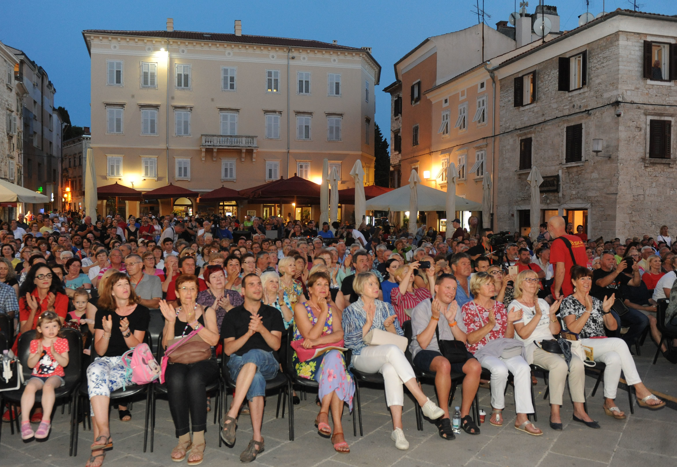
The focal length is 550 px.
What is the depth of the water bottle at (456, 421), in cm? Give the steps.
Edge pixels: (456, 406), (456, 433)
Physical size ≈ 23.5 cm
Size in pixels = 433 − 406 = 27 px
Depth = focal length × physical size / size in pixels = 550 × 23.5 / 27 = 478.7 cm
